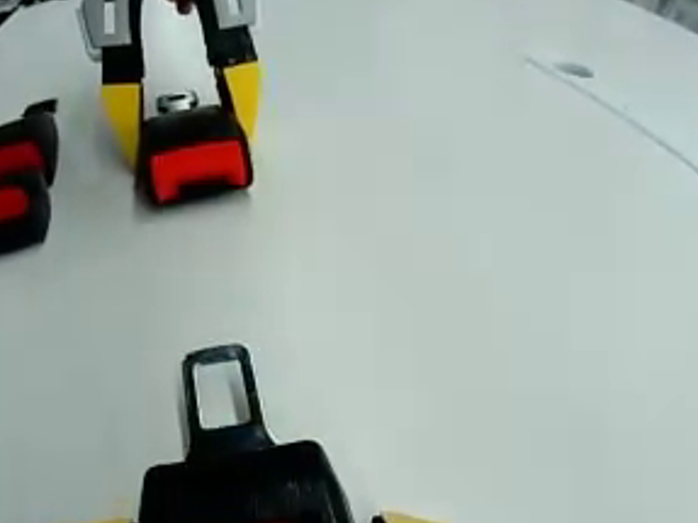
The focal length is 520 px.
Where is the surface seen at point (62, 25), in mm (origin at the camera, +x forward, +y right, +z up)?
(613, -397, 361)

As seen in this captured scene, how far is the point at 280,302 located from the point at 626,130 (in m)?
0.320

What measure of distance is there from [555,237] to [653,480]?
0.413ft

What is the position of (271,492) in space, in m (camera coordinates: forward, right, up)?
(0.106, -0.016, -0.052)

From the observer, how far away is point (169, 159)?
0.730ft

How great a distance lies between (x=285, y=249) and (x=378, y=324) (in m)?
0.056

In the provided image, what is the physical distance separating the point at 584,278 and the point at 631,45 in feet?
1.991

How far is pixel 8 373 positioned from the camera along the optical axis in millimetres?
154

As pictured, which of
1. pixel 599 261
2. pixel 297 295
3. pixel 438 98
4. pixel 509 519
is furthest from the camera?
pixel 438 98

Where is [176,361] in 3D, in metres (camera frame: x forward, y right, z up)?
(0.166, -0.058, -0.034)

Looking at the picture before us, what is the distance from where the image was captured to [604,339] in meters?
0.186

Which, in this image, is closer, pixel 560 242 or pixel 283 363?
pixel 283 363

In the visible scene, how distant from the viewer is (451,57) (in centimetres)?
44.5

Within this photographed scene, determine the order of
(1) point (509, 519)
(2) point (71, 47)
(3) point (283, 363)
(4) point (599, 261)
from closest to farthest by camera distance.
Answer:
(1) point (509, 519)
(3) point (283, 363)
(4) point (599, 261)
(2) point (71, 47)

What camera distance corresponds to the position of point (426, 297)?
19.8cm

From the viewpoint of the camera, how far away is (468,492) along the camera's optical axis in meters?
0.136

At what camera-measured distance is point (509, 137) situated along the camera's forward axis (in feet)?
1.035

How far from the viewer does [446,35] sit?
20.07 inches

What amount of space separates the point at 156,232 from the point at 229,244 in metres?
0.037

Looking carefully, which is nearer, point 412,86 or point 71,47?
point 412,86

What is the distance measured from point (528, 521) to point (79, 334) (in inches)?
6.62

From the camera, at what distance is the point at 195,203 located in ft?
0.794

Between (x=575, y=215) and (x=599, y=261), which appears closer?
(x=599, y=261)
